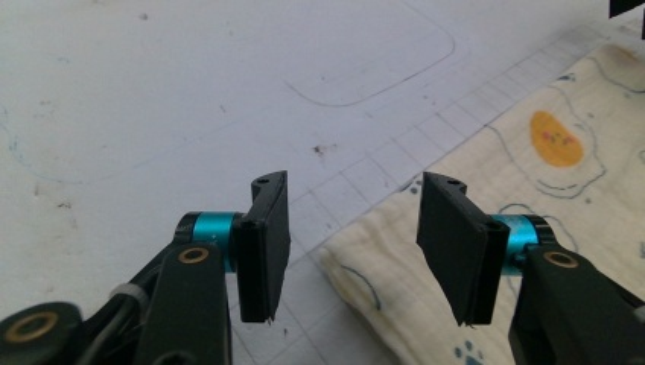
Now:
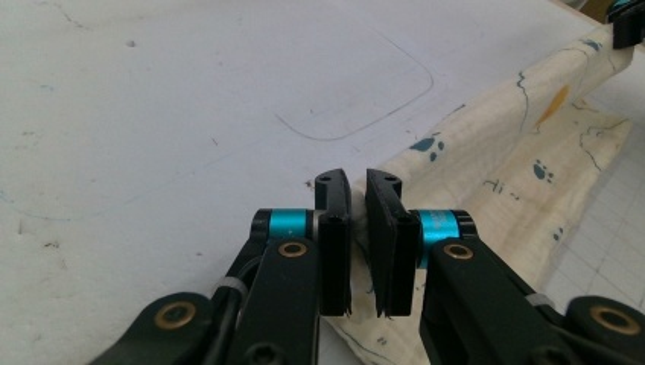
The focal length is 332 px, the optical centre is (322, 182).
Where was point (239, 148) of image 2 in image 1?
[247, 114]
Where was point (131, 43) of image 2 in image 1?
[144, 16]
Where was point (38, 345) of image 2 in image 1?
[51, 296]
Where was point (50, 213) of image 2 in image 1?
[64, 176]
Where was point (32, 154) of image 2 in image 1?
[49, 122]
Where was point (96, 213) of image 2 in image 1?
[106, 177]
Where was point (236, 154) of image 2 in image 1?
[244, 120]
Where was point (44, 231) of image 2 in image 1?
[58, 193]
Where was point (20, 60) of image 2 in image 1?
[40, 35]
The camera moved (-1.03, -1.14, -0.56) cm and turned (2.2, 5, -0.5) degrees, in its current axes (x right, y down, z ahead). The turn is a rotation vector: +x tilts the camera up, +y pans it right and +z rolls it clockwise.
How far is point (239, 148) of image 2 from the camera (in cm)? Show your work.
In image 1: (247, 114)
Lens distortion: small
With the camera's turn undone = (247, 114) rotated by (-2.2, -5, 0.5) degrees = (217, 125)
Parallax in y = 125 − 148 = -23 px
Pixels from centre = 125 − 182 = -57 px
Depth = (focal length × move down − pixels from centre × move ahead) / parallax = (332 × (-1.14) − (-57) × (-0.56)) / (-23) = (-378.48 − 31.92) / (-23) = -410.4 / (-23) = 17.8 cm
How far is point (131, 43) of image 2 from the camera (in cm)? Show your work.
In image 1: (144, 16)
Lens distortion: small
With the camera's turn undone = (144, 16) rotated by (-2.2, -5, 0.5) degrees = (110, 22)
Parallax in x = 110 − 131 = -21 px
Pixels from centre = 110 − 322 = -212 px
Depth = (focal length × move right − pixels from centre × move ahead) / parallax = (332 × (-1.03) − (-212) × (-0.56)) / (-21) = (-341.96 − 118.72) / (-21) = -460.68 / (-21) = 21.9 cm
